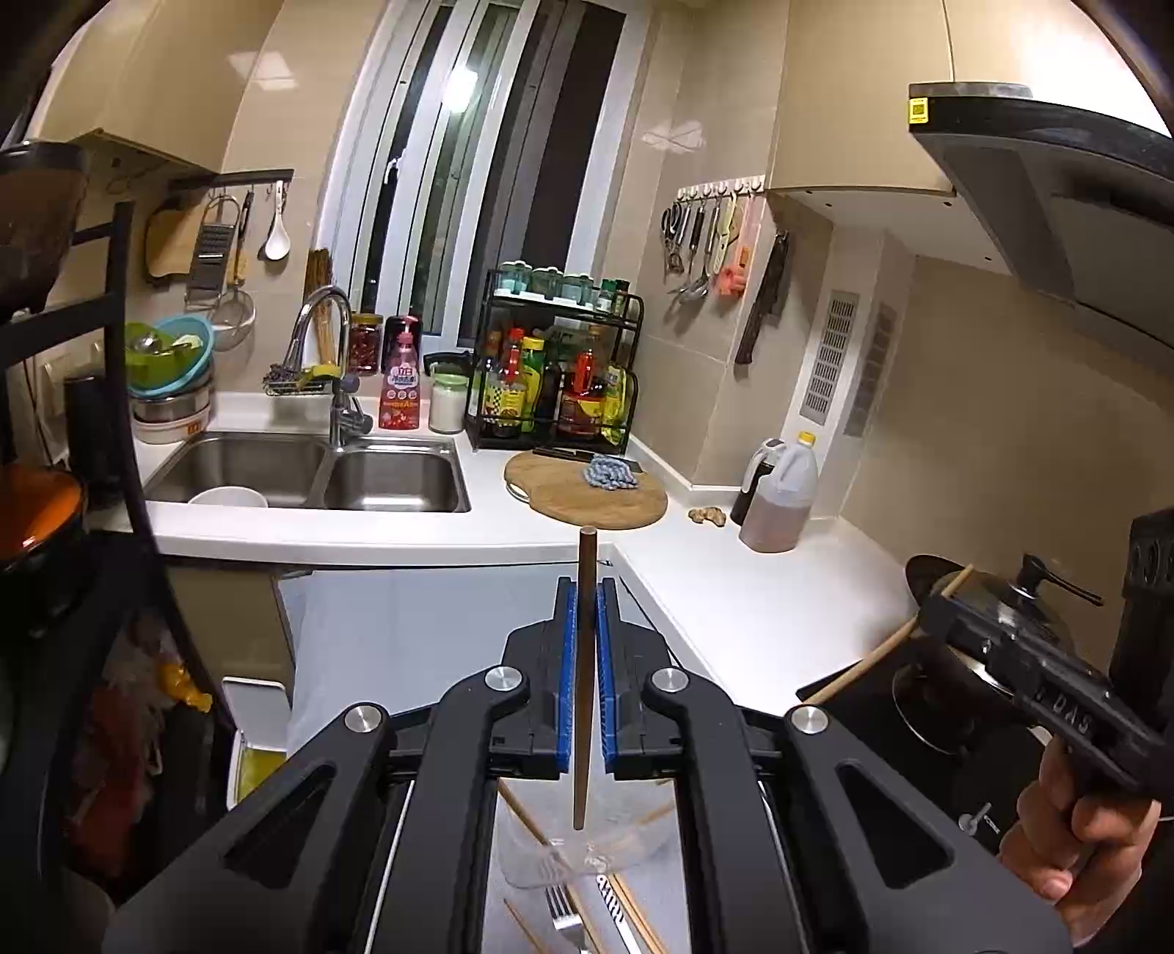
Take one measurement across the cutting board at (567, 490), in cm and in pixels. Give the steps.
True size ~ 32.8 cm
Opposite edges: (506, 479), (665, 509)
Size in pixels = sqrt((665 - 506)**2 + (509 - 479)**2) = 162 px
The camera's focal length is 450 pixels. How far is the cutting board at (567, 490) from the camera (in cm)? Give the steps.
Distance = focal length * true size / size in pixels = 450 * 32.8 / 162 = 91.1 cm
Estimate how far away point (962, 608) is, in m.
0.138
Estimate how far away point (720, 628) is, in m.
0.610
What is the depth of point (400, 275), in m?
1.050
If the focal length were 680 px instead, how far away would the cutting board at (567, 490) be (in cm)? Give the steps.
Distance = focal length * true size / size in pixels = 680 * 32.8 / 162 = 137.7 cm
